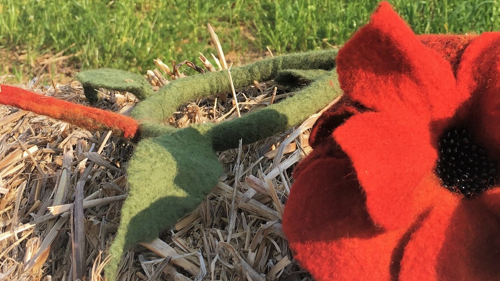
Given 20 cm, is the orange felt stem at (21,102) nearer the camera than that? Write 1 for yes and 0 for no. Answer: 0
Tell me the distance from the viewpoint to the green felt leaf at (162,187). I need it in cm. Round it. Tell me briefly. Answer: About 37 cm from the camera.
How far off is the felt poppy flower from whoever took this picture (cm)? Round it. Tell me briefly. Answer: Estimated at 35 cm.
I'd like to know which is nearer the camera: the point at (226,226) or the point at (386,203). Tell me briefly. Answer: Going with the point at (386,203).
